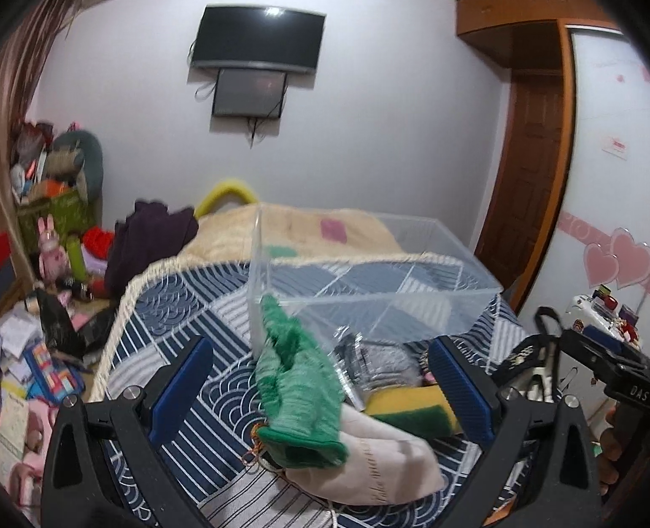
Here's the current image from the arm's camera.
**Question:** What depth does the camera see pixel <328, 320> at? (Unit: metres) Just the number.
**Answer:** 0.201

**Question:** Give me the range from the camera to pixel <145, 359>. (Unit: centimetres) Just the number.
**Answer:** 18.6

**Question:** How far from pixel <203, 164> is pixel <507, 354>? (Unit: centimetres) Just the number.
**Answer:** 160.0

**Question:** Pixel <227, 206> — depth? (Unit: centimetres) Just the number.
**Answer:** 149.2

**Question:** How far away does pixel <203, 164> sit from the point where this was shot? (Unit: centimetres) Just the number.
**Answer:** 133.5

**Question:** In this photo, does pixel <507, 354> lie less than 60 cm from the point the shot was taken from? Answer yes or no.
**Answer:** Yes.

